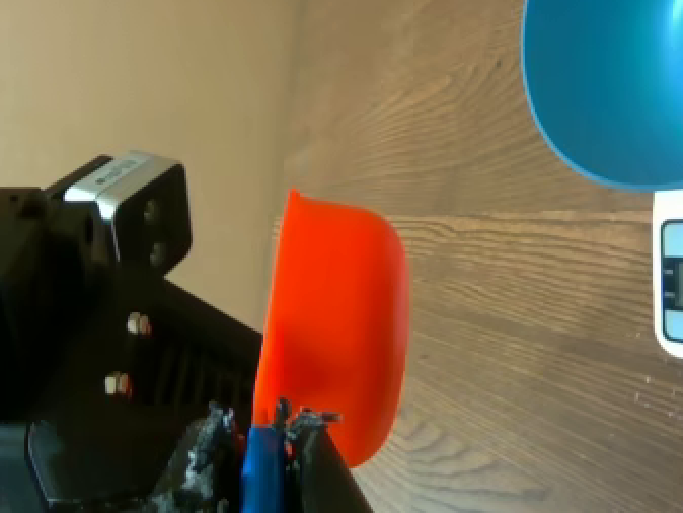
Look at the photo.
What's the straight distance from the surface at [418, 142] over to the surface at [248, 254] (cm)?
Answer:
44.4
How far from the surface at [371, 309] is the surface at [98, 183] (cm)?
Answer:
9.4
Estimate the distance from the camera to the surface at [359, 511]. Report lengths in cm.
Answer:
6.8
Tell me how far into the scene the surface at [418, 142] sits, measured from the camera. Report lengths in cm.
Answer:
59.5
What distance is the surface at [98, 183] from the camera at (cm)?
Answer:
18.4
From where this photo was taken, how far away is the surface at [371, 309] (cm)?
Answer:
13.8
what is distance between the surface at [15, 43] and the surface at [359, 511]
Report lengths in cm.
Answer:
92.6
